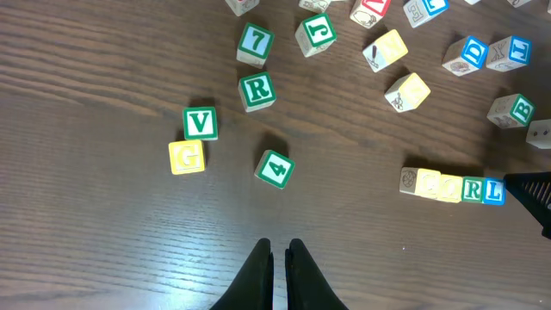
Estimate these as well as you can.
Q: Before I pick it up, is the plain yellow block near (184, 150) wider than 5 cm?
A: no
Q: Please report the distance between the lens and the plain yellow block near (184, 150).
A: 26.3 cm
